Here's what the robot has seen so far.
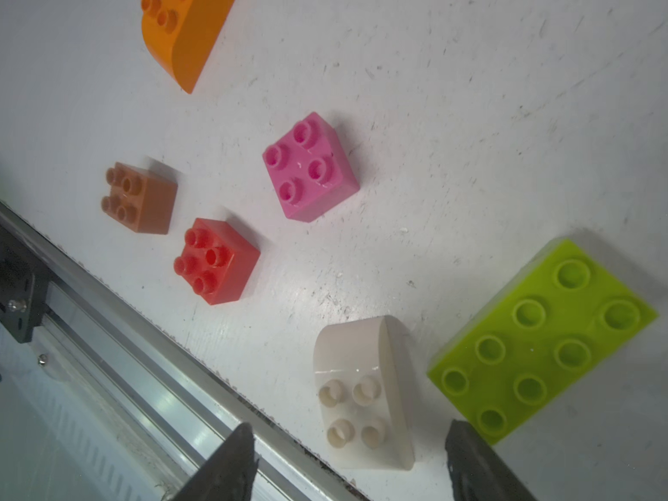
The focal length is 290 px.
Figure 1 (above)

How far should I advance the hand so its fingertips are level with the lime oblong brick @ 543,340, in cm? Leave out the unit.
0.9
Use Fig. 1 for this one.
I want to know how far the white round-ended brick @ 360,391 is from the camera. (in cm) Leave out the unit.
11.5
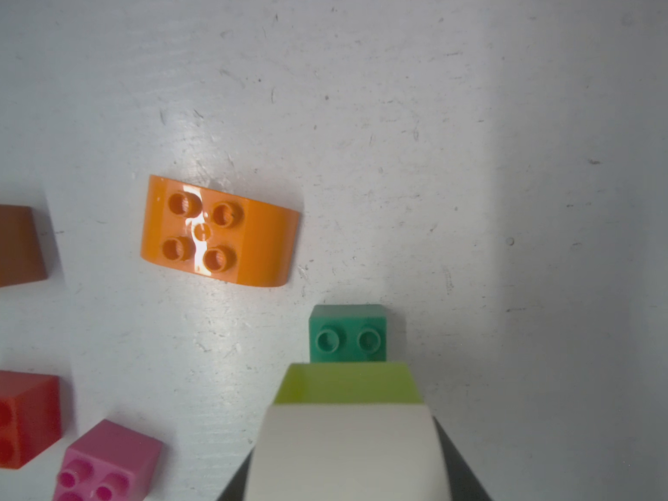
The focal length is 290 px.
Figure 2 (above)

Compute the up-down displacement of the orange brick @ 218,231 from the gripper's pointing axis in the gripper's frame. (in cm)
4.8 up
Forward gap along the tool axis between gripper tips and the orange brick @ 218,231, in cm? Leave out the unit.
4.5
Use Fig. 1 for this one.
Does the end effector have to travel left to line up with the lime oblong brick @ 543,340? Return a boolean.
false
